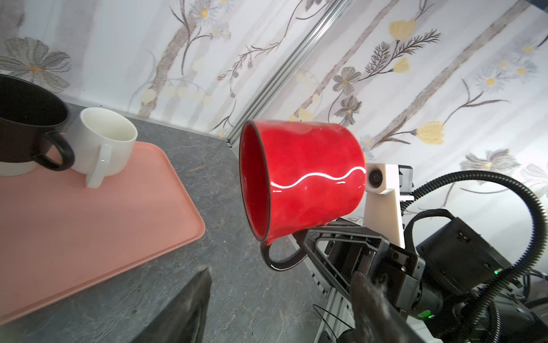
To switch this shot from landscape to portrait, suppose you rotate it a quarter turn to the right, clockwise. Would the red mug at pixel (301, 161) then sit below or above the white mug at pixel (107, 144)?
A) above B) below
B
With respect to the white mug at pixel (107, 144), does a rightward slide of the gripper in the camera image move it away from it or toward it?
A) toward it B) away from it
B
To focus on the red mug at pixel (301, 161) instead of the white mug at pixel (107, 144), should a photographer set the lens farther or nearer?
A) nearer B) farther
A
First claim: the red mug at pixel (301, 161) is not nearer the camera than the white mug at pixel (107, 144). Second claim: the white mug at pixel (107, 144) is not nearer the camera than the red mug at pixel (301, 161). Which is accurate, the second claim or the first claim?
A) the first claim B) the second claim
B
